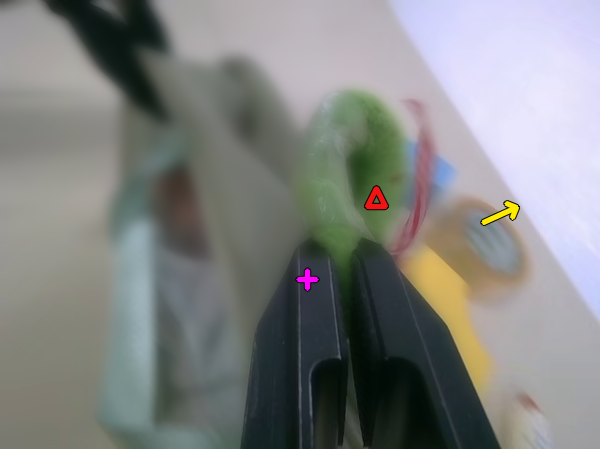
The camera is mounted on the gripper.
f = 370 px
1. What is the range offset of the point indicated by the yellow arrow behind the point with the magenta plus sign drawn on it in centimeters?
43.9
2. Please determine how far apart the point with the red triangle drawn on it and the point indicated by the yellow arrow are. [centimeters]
47.6
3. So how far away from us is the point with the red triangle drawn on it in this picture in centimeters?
12.4
